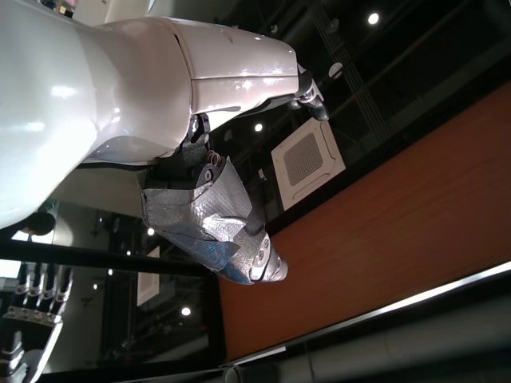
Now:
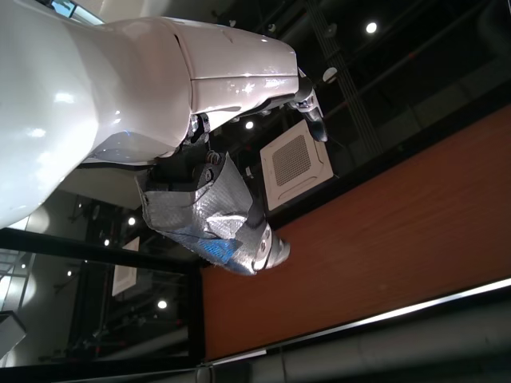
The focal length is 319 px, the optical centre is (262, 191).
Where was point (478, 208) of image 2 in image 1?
[484, 191]
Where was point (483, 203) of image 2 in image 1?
[488, 185]
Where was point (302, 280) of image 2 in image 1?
[315, 275]
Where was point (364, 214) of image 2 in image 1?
[371, 205]
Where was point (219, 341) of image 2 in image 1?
[240, 341]
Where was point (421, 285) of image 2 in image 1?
[432, 272]
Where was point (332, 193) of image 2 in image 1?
[338, 187]
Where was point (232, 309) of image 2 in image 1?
[250, 308]
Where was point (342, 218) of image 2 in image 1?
[349, 211]
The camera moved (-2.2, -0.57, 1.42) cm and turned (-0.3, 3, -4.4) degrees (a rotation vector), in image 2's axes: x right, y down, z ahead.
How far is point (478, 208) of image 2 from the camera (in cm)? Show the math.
Match in image 1: (484, 191)
Lens distortion: small
Without the rotation = (484, 191) rotated by (0.3, -3, 4.4) degrees = (459, 205)
Shift in x = 459 − 478 = -19 px
Pixels from centre = 459 − 262 = 197 px
Depth = (focal length × move right − pixels from centre × move ahead) ÷ shift = (319 × (-2.2) − 197 × 1.42) ÷ (-19) = (-701.8 − 279.74) ÷ (-19) = -981.54 ÷ (-19) = 51.7 cm
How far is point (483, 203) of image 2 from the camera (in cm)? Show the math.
Match in image 1: (488, 185)
Lens distortion: small
Without the rotation = (488, 185) rotated by (0.3, -3, 4.4) degrees = (464, 200)
Shift in x = 464 − 483 = -19 px
Pixels from centre = 464 − 262 = 202 px
Depth = (focal length × move right − pixels from centre × move ahead) ÷ shift = (319 × (-2.2) − 202 × 1.42) ÷ (-19) = (-701.8 − 286.84) ÷ (-19) = -988.64 ÷ (-19) = 52.0 cm
